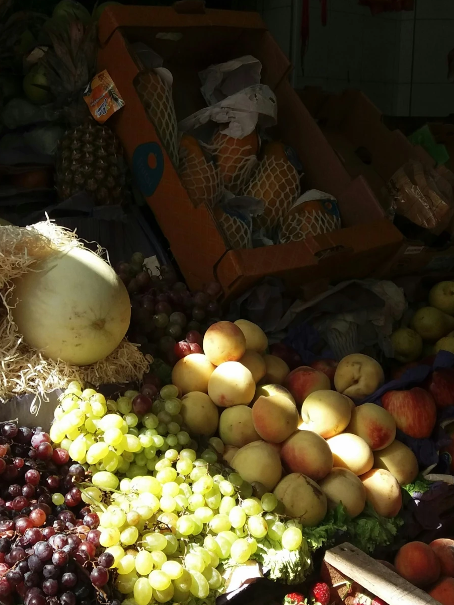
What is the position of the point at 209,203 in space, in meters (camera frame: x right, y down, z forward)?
(-0.07, -0.38, 3.07)

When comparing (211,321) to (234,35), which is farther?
(234,35)

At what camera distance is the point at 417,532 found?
7.69ft

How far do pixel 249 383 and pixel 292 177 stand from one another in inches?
47.3

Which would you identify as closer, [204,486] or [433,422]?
[204,486]

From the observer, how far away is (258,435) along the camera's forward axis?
7.60 feet

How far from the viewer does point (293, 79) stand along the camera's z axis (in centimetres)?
520

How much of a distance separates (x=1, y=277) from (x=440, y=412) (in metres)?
1.41

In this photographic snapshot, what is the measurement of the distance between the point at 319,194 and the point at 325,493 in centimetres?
134

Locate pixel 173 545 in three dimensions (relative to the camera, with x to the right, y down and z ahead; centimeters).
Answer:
(-12, 55, 183)

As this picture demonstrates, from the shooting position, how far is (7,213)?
300 centimetres

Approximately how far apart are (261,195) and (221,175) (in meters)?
0.18

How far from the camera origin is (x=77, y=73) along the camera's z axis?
3112mm

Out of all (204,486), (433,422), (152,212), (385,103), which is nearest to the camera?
(204,486)

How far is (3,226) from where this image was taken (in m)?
2.28

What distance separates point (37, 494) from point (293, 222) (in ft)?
5.56

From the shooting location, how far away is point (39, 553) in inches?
63.0

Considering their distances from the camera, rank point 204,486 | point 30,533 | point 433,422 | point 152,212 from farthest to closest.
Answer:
point 152,212
point 433,422
point 204,486
point 30,533

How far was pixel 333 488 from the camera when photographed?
2198 mm

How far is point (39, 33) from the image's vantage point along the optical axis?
11.5ft

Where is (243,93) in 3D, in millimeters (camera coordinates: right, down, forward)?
(64, -839, 3254)

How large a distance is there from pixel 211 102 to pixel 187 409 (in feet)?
5.37

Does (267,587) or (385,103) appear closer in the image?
(267,587)
